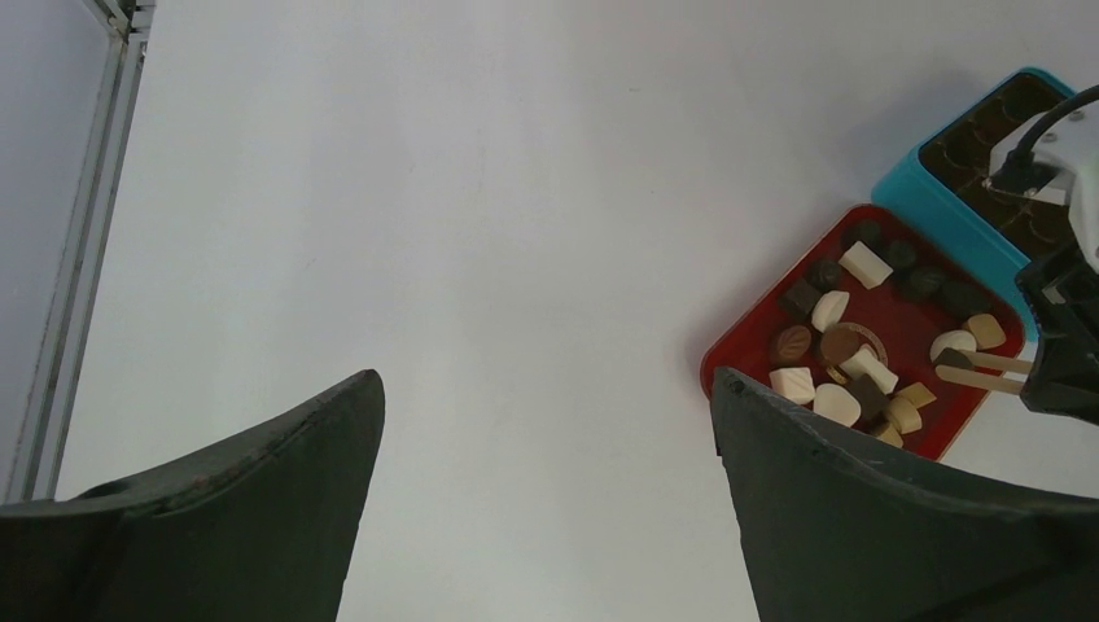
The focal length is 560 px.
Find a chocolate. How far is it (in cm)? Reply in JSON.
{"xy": [791, 344], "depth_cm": 41.8}
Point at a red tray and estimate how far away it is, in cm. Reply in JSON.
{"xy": [906, 323], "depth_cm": 44.8}
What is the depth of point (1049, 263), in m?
0.269
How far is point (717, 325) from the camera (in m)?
0.438
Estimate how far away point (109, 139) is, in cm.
50.0
